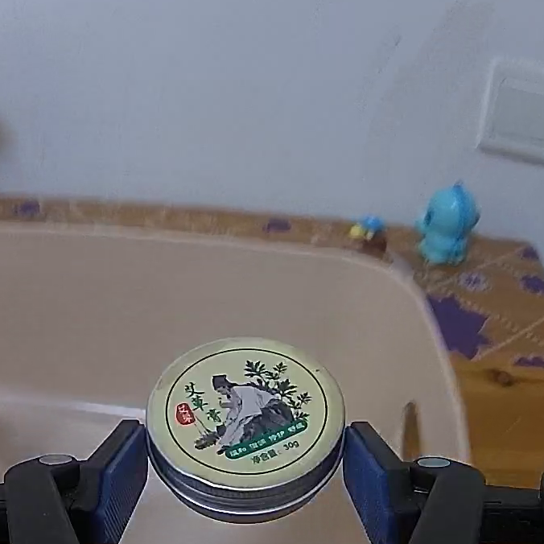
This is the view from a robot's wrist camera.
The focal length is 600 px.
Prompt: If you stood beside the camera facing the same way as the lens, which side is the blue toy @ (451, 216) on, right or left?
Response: right

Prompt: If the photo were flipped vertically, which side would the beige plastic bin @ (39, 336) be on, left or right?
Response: left

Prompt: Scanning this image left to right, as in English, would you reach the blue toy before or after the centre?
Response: after

